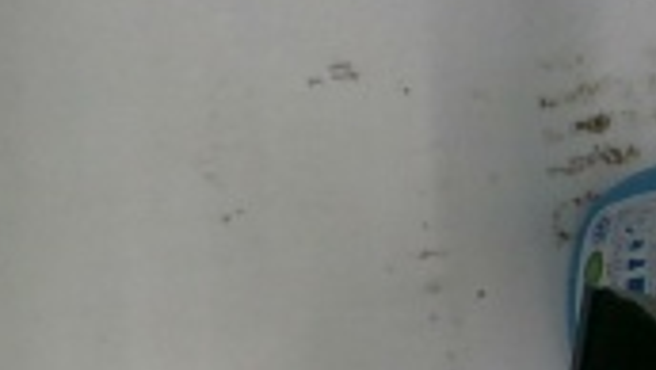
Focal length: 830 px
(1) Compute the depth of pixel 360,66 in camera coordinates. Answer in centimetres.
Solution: It's 28.7 cm away.
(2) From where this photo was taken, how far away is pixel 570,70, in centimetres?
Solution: 29.4 cm or so.
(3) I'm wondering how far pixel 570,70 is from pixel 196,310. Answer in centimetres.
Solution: Roughly 14.3 cm in a straight line.
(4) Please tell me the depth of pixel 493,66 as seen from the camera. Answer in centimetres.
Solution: Depth: 29.2 cm.
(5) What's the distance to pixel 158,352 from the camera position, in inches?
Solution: The camera is 10.4 in from pixel 158,352.
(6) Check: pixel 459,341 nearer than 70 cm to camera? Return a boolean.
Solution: true
